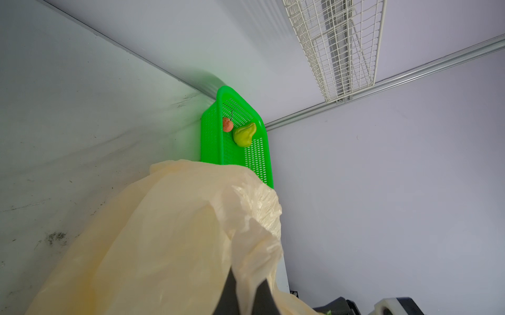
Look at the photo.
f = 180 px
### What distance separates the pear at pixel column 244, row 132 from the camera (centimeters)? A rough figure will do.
59 centimeters

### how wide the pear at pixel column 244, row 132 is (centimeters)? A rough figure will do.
7 centimeters

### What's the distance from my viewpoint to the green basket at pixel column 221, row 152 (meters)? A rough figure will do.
0.39 meters

